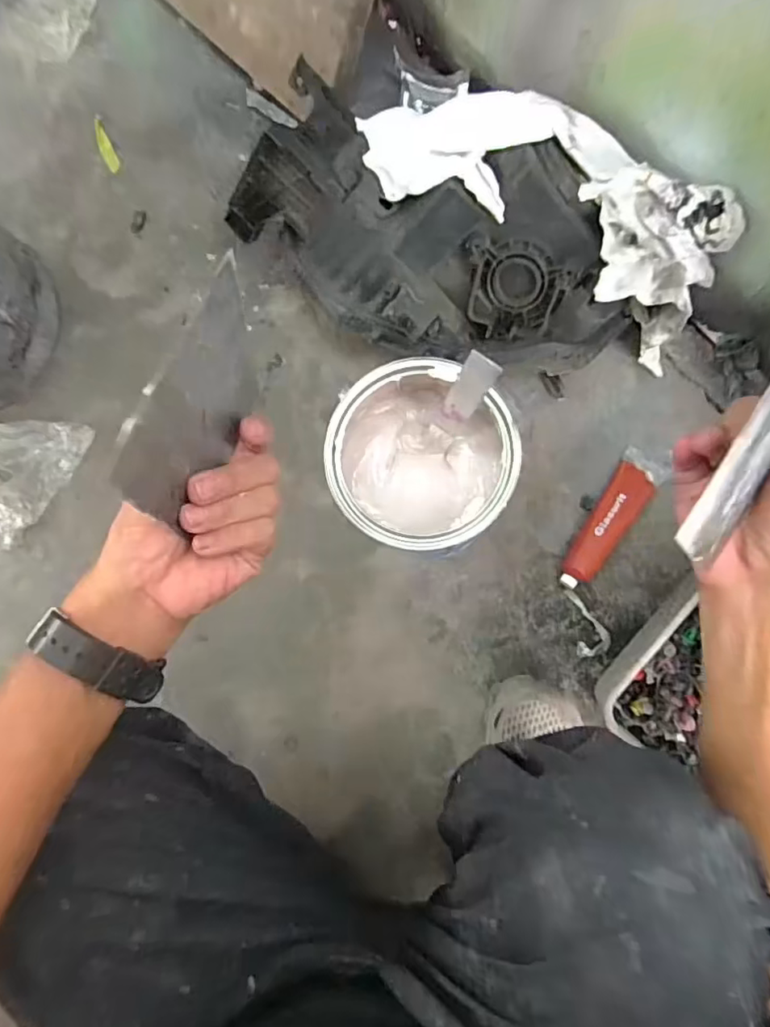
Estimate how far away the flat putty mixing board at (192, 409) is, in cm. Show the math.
Opposite edges: (236, 269), (110, 479)
Real size ~ 13.0 cm
Size in the image = sqrt((236 - 110)**2 + (479 - 269)**2) = 245 px
Focal length ~ 550 px
Distance from the camera = focal length * real size / size in the image = 550 * 13.0 / 245 = 29.2 cm
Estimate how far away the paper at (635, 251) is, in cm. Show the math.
Opposite edges: (356, 119), (680, 329)
Real size ~ 40.1 cm
Size in the image = sqrt((680 - 356)**2 + (329 - 119)**2) = 386 px
Distance from the camera = focal length * real size / size in the image = 550 * 40.1 / 386 = 57.1 cm
